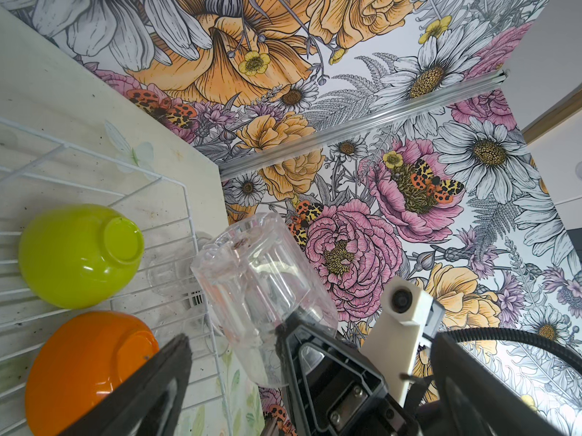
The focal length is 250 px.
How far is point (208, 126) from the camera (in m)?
0.643
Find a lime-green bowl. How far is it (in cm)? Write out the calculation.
Location: (77, 257)
Edge pixels: (78, 205), (85, 308)
Size in the image = √((85 − 78)² + (308 − 205)²) = 103 px
Real size ≈ 10.3 cm
Depth = focal length × real size / size in the image = 250 × 10.3 / 103 = 25.0 cm
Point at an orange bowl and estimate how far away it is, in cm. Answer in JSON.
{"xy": [85, 369], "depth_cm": 22.2}
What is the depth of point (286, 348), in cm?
15.3
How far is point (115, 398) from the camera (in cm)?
6.6
